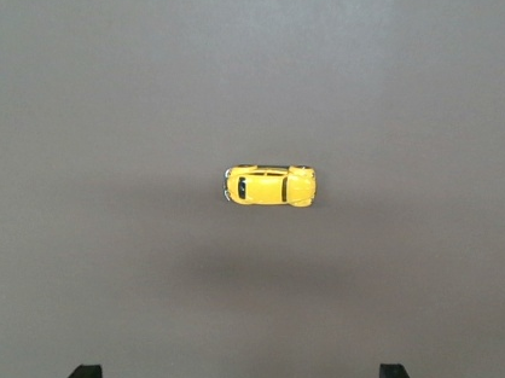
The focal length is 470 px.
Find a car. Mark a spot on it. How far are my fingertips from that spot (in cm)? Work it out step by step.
Where the fingertips would meet: pixel (242, 371), depth ~ 16.4 cm
Car: pixel (270, 185), depth ~ 54.3 cm
Forward = object depth - fingertip depth = 54.3 - 16.4 = 37.9 cm
Right of the fingertips ~ 0.8 cm
Down from the fingertips ~ -7.3 cm
Distance = sqrt(forward**2 + right**2 + down**2) = sqrt(37.9**2 + 0.8**2 + (-7.3)**2) = 38.6 cm
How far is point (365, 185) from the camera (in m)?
0.57
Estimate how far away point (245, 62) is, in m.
0.54
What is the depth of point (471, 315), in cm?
61.1
